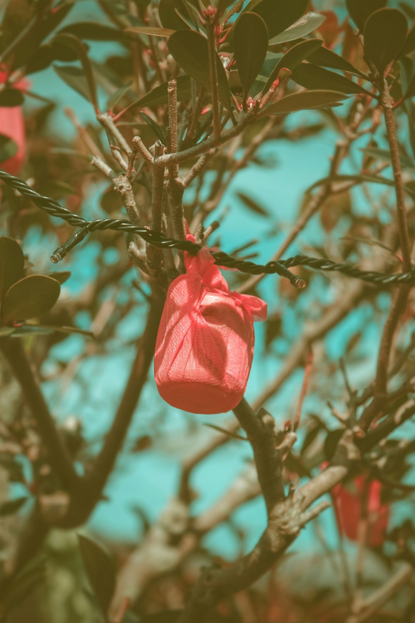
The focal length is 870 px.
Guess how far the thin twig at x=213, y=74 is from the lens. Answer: 41cm.
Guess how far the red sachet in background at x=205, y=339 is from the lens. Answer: 44cm.
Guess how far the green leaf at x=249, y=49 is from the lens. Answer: 43cm.
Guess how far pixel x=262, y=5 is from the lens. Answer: 46cm.
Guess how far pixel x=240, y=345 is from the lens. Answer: 45cm.
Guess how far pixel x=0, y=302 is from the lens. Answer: 49cm.
